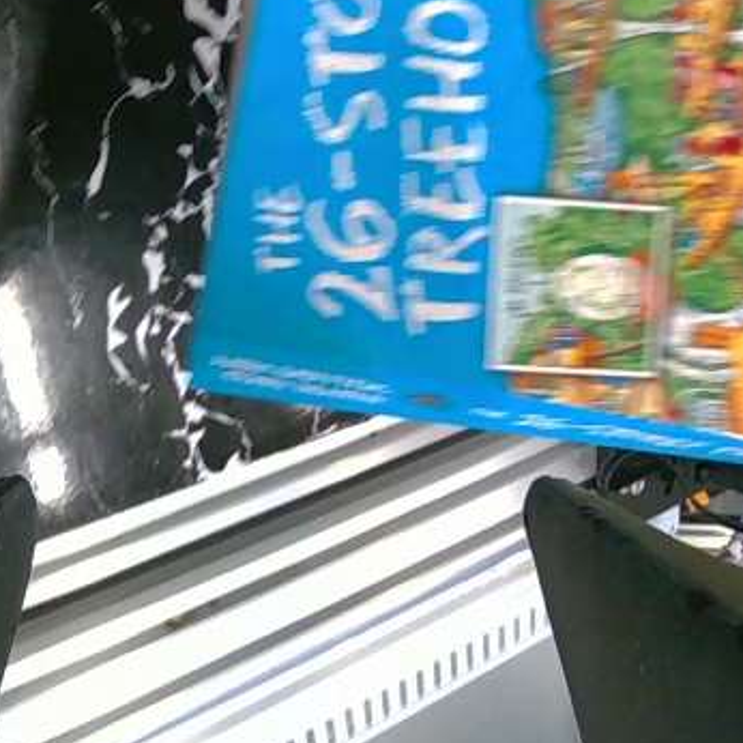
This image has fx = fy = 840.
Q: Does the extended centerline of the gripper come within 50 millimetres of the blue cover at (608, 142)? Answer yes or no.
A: No
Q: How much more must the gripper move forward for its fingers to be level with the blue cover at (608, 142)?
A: About 7.6 centimetres
